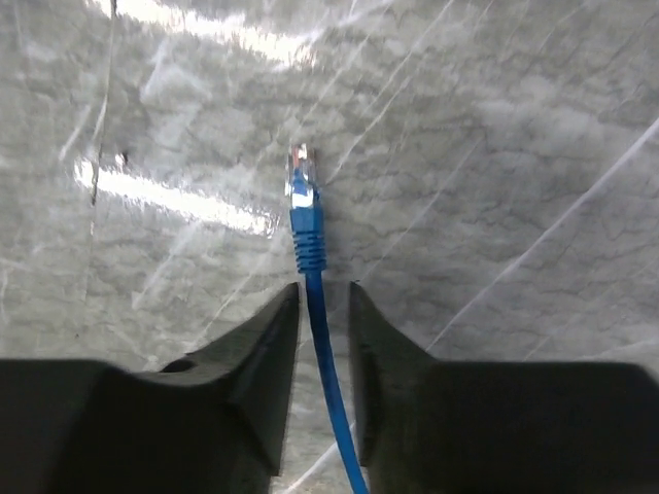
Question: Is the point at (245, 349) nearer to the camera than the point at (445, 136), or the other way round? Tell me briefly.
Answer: Going with the point at (245, 349).

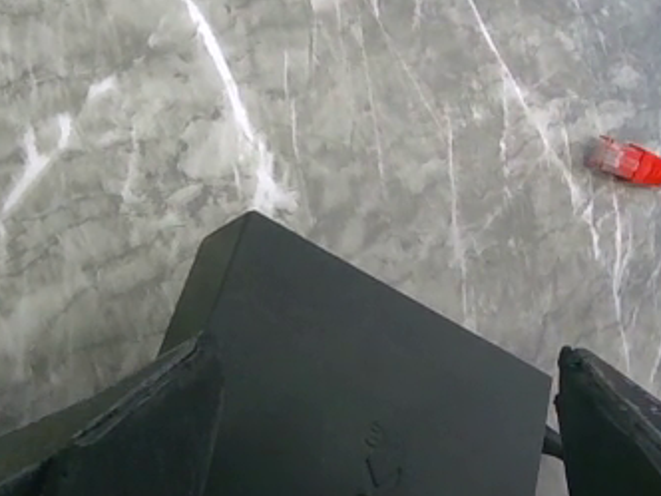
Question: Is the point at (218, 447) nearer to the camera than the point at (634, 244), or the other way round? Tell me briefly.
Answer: Going with the point at (218, 447).

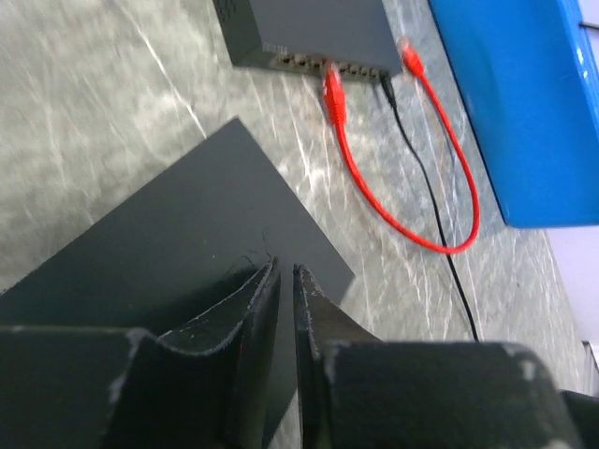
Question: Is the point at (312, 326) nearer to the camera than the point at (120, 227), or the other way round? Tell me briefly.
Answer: Going with the point at (312, 326).

